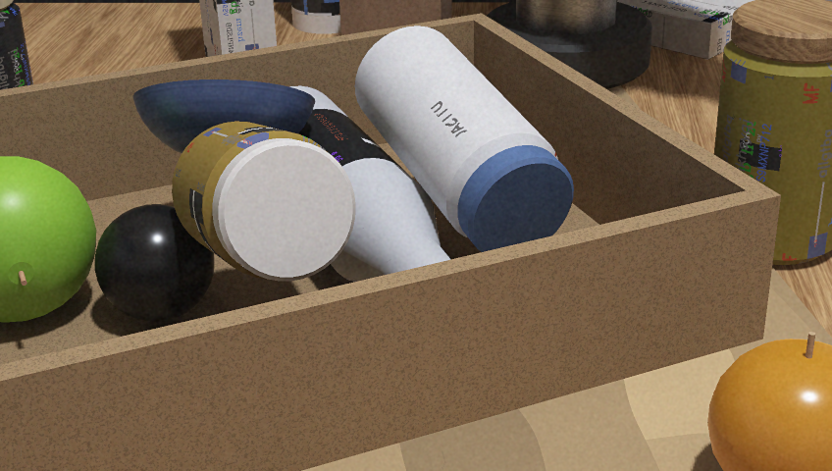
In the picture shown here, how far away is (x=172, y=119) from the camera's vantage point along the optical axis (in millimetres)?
608

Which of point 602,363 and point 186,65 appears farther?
point 186,65

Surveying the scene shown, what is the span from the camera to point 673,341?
55.6 cm

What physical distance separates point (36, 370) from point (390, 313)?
13.5 cm

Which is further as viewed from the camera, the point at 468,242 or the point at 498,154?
the point at 468,242

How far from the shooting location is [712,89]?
2.848 ft

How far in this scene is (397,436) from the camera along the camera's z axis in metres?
0.514

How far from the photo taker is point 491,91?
0.606 metres

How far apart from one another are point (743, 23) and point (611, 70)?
262 mm

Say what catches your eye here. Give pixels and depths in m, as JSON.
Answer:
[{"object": "ball", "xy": [152, 264], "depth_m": 0.568}, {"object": "jar", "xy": [463, 140], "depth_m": 0.574}]

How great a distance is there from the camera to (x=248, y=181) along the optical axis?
1.627 ft

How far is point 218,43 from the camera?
857 millimetres

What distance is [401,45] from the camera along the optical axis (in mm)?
639

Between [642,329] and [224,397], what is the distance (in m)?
0.190

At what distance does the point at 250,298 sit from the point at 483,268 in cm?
16.7

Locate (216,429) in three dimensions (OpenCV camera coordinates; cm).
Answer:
(-7.7, 7.5, 47.6)

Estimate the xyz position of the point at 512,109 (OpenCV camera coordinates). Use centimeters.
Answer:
(4.7, -6.1, 59.7)

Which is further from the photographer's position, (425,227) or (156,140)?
(156,140)
